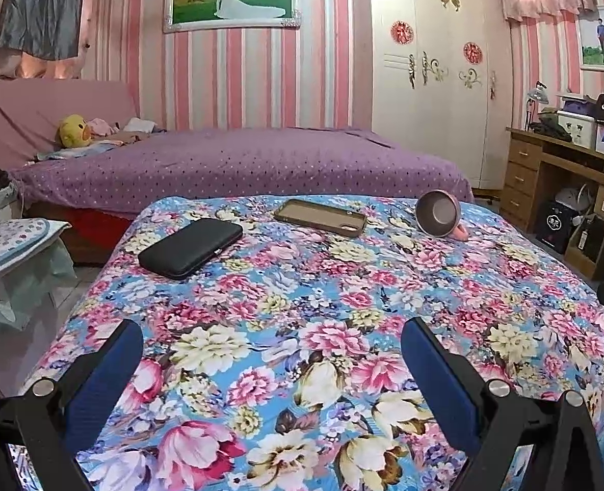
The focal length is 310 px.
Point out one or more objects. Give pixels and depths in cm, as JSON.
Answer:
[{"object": "black case", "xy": [191, 247], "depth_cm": 39.4}]

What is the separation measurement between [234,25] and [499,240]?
2.964 meters

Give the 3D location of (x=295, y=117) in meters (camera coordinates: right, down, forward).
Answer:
(-0.041, -1.225, 2.857)

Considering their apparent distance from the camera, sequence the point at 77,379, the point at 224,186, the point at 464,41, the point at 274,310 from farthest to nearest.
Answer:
the point at 464,41, the point at 224,186, the point at 274,310, the point at 77,379

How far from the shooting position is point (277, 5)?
234.7cm

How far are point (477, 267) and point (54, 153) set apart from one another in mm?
1884

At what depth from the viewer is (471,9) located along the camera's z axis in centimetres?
199.0

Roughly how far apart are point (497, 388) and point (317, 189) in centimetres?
110.0

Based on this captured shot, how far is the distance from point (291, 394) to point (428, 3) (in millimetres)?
3019

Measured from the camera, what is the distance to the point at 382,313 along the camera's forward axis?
0.307 metres

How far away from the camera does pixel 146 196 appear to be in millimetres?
1064

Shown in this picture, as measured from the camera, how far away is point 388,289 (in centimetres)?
35.6

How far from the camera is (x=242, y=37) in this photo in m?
2.459

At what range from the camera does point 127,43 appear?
89.68 inches

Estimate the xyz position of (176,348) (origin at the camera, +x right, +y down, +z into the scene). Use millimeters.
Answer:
(-104, 88, 241)

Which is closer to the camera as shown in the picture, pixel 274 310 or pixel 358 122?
pixel 274 310

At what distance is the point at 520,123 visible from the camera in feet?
7.702

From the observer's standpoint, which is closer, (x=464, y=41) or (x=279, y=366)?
(x=279, y=366)
